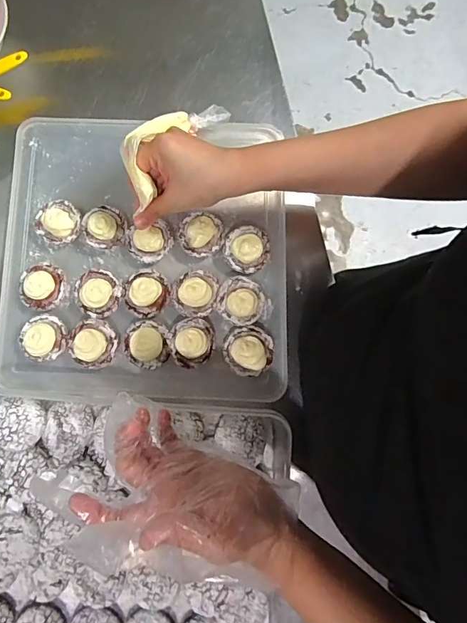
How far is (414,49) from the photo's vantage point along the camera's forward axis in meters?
1.381

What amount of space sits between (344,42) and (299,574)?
1.537 m

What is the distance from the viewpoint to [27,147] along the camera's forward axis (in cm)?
40.8

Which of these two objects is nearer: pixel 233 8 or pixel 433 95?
pixel 233 8

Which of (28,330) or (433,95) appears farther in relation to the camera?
(433,95)

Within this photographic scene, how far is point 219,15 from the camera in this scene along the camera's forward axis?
1.508 feet

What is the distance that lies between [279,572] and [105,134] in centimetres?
42.0

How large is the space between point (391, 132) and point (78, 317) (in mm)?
330

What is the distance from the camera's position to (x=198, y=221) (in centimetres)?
41.5

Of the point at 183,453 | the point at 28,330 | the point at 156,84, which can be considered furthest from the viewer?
the point at 156,84

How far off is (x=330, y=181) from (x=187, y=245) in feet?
0.488

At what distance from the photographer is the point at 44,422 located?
381 millimetres

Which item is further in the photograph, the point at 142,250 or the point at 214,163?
the point at 142,250

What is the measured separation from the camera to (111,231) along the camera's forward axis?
1.321 feet

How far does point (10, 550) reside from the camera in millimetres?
367

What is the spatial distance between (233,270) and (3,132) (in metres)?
0.320

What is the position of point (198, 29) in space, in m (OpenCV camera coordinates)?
(-0.042, -0.335, 0.453)

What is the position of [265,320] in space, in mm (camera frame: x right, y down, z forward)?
(28, 6, 445)

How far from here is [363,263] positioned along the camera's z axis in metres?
1.324

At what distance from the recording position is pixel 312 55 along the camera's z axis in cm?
132.5

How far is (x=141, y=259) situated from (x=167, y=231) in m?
0.040

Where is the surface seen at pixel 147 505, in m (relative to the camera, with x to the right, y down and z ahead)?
(-0.060, 0.126, 0.282)

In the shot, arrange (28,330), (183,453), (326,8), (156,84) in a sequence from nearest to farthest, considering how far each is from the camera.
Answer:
(183,453)
(28,330)
(156,84)
(326,8)
